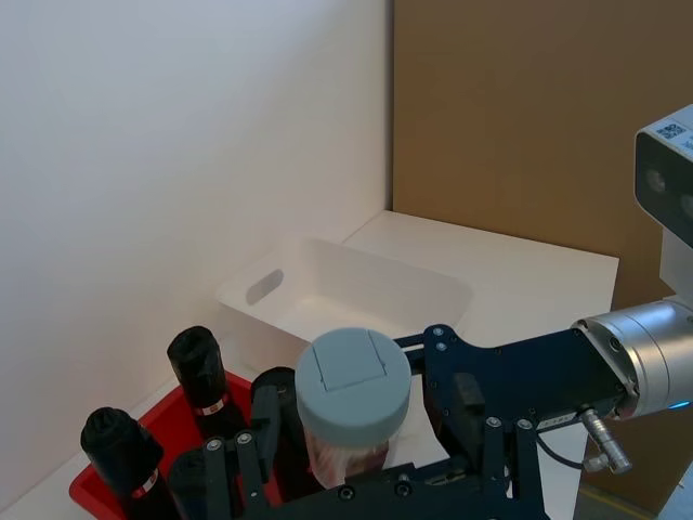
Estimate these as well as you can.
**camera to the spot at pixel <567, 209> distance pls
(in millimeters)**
804

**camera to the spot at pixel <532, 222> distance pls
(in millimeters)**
850

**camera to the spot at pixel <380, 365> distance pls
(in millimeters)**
187

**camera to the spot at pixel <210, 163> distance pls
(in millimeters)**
553

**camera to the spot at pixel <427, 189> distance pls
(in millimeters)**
939

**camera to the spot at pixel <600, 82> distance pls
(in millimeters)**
694

